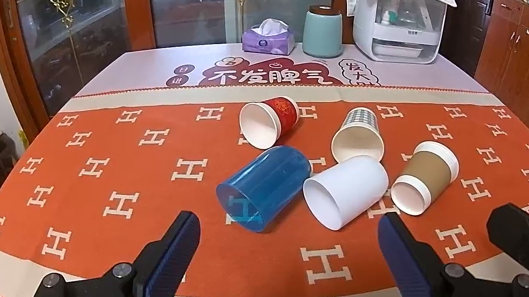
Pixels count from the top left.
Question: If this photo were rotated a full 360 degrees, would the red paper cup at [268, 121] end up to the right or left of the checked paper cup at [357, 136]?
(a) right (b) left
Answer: b

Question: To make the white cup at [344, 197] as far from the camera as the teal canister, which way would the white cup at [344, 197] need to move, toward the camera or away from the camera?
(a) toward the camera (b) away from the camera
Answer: b

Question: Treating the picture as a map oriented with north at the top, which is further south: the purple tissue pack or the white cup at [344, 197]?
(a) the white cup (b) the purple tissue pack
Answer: a

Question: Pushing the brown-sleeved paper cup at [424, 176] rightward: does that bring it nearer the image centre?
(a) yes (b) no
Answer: b

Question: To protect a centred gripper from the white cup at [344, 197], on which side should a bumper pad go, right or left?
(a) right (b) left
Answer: a

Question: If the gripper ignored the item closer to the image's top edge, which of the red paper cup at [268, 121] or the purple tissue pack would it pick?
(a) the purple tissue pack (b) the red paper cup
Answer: b

